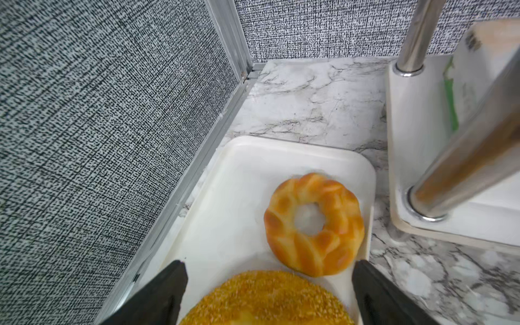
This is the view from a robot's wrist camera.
How much more must the gripper move forward for its fingers to be level with the seeded loaf at <264, 298>? Reply in plain English.
=> Projected onto the approach axis, the distance from the fingertips to the seeded loaf at <264, 298> comes to 2.0 centimetres.
How much more must the gripper move forward for its fingers to be level with the white tray at <225, 197>? Reply in plain English.
=> Projected onto the approach axis, the distance from the fingertips to the white tray at <225, 197> comes to 14.8 centimetres.
Is the white tray at <225, 197> right of the gripper or left of it? Reply in plain English.
=> The lateral correction needed for the white tray at <225, 197> is to the left.
What translation, sideways and vertical only, points the jaws at the seeded loaf at <264, 298>? Reply in plain English.
=> You point straight at the seeded loaf at <264, 298> after moving 0.1 centimetres left and 6.4 centimetres down.
